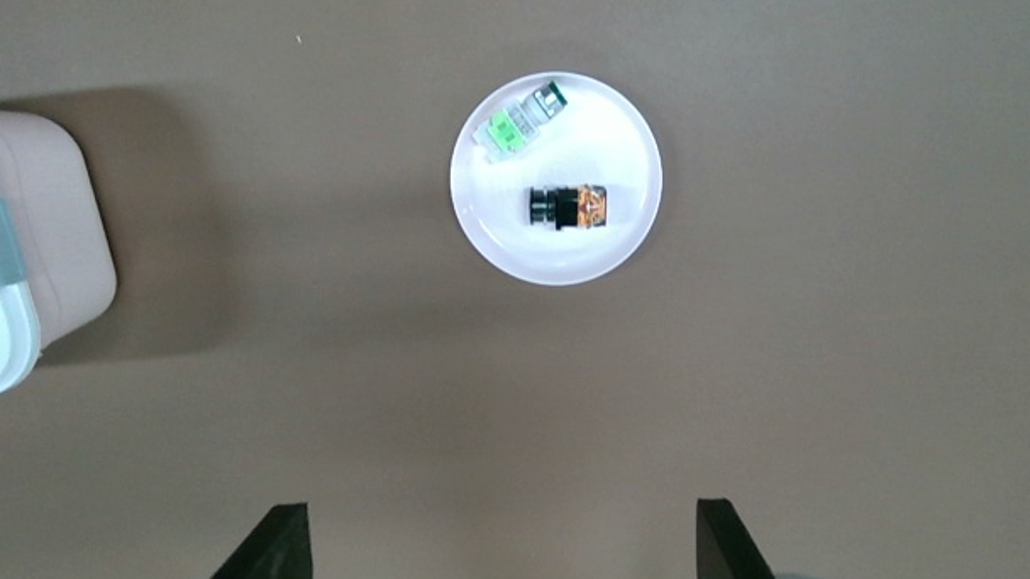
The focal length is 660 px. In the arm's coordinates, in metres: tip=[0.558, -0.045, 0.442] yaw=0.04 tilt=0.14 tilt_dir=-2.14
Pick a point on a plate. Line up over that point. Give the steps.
Plate: at (629, 242)
Where the gripper would land: (569, 226)
Error right in the image ≈ 0.055 m
Error up in the image ≈ -0.013 m
Image right, in the arm's axes = (cos(yaw), sin(yaw)) = (cos(0.04), sin(0.04)) = (0.999, 0.040)
Image up, in the arm's axes = (-sin(yaw), cos(yaw)) = (-0.040, 0.999)
Move = error right × image right + error up × image up = 0.055 × (0.999, 0.040) + (-0.013) × (-0.040, 0.999) = (0.055, -0.011) m
Target = tip + move = (0.558, -0.045) + (0.055, -0.011) = (0.613, -0.056) m
Distance to move = √(0.055² + (-0.011)²) = 0.056 m
Lined up before the move (within 0.02 m)? 0.056 ≥ 0.02, so no
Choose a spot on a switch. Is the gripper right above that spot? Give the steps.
Switch: at (566, 207)
Where the gripper would land: (569, 226)
Error right in the image ≈ -0.001 m
Error up in the image ≈ 0.021 m
Image right, in the arm's axes = (cos(yaw), sin(yaw)) = (cos(0.04), sin(0.04)) = (0.999, 0.040)
Image up, in the arm's axes = (-sin(yaw), cos(yaw)) = (-0.040, 0.999)
Move = error right × image right + error up × image up = -0.001 × (0.999, 0.040) + 0.021 × (-0.040, 0.999) = (-0.002, 0.021) m
Target = tip + move = (0.558, -0.045) + (-0.002, 0.021) = (0.556, -0.024) m
Distance to move = √((-0.002)² + 0.021²) = 0.021 m
Lined up (within 0.02 m)? 0.021 ≥ 0.02, so no
